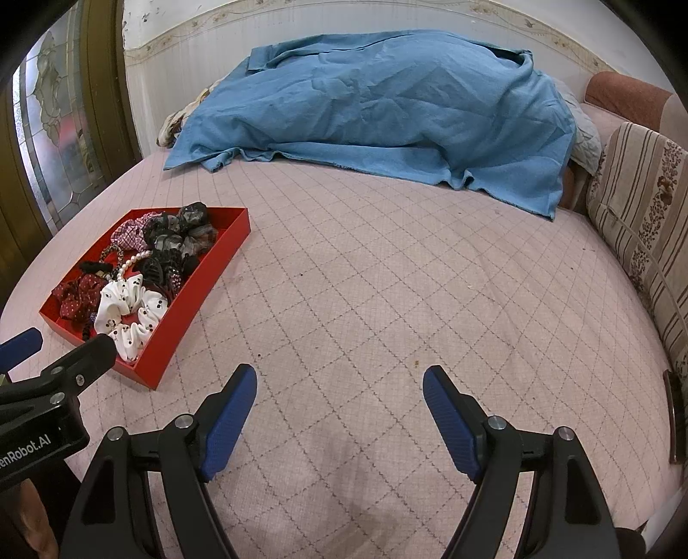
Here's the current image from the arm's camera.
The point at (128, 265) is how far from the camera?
10.5 inches
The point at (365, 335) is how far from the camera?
8.8 inches
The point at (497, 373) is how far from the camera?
7.6 inches
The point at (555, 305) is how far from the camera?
9.6 inches
